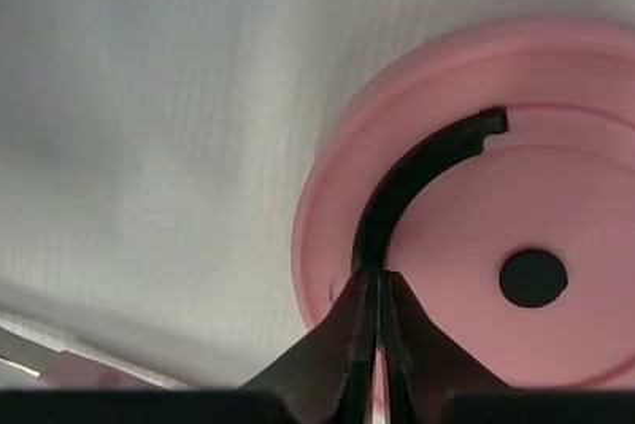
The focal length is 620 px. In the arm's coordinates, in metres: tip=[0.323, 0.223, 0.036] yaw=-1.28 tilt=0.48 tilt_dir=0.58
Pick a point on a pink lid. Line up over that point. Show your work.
Pink lid: at (616, 246)
Spot straight below the gripper: (383, 262)
Error right in the image ≈ 0.057 m
Error up in the image ≈ 0.007 m
Image right, in the arm's axes = (cos(yaw), sin(yaw)) = (cos(-1.28), sin(-1.28)) = (0.287, -0.958)
Image up, in the arm's axes = (-sin(yaw), cos(yaw)) = (0.958, 0.287)
Move = error right * image right + error up * image up = 0.057 * (0.287, -0.958) + 0.007 * (0.958, 0.287) = (0.023, -0.053) m
New position = tip + move = (0.323, 0.223) + (0.023, -0.053) = (0.346, 0.170) m
Distance to move = sqrt(0.023^2 + (-0.053)^2) = 0.058 m
Lined up before the move (within 0.02 m)? 0.058 >= 0.02, so no
